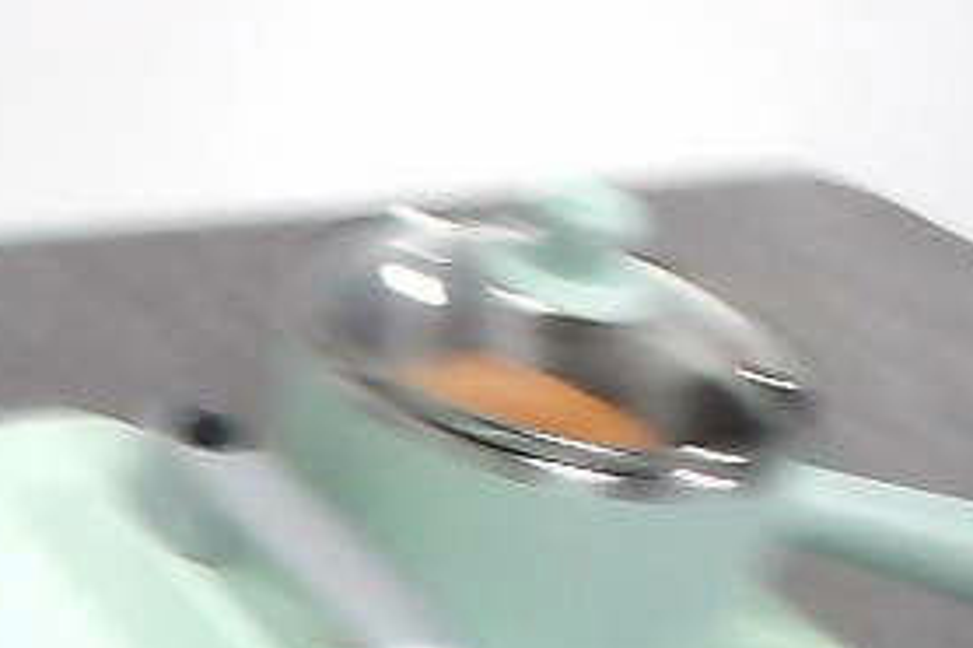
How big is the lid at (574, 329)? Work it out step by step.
Actual span ≈ 15.3 cm
Opposite edges: (346, 232), (800, 426)
Span in the image = sqrt((800 - 346)^2 + (426 - 232)^2) = 494 px
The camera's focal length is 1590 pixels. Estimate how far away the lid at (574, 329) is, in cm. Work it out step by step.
Depth = focal length * actual span / span in the image = 1590 * 15.3 / 494 = 49.2 cm
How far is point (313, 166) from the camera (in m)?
0.913
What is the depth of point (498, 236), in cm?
51.8
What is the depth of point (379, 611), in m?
0.367
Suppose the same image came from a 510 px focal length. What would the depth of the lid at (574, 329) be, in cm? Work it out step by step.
Depth = focal length * actual span / span in the image = 510 * 15.3 / 494 = 15.8 cm
